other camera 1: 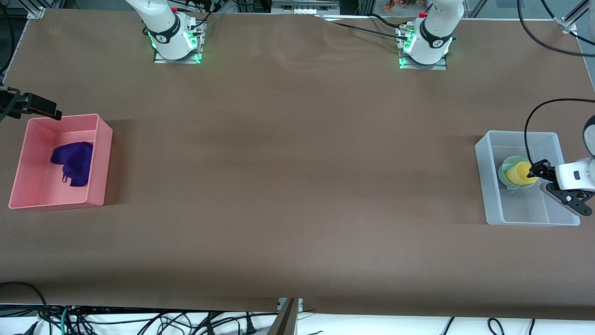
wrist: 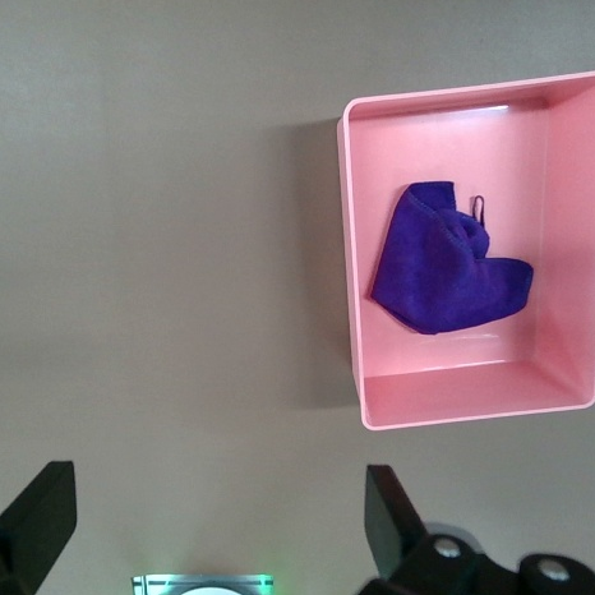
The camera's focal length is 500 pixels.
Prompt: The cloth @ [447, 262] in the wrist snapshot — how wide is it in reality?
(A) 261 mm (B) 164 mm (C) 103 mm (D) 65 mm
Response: B

